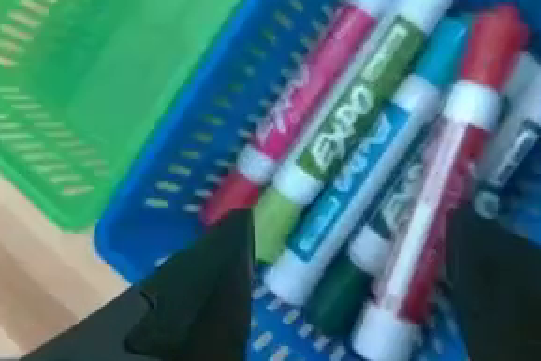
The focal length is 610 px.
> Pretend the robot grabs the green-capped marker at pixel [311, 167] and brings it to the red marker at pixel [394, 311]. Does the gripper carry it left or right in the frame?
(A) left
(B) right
B
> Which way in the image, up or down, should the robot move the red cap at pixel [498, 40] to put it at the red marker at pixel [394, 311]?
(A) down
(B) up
A
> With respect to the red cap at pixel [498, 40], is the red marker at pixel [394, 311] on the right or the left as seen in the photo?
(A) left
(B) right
A
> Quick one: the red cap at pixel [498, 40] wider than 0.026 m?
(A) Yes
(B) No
B
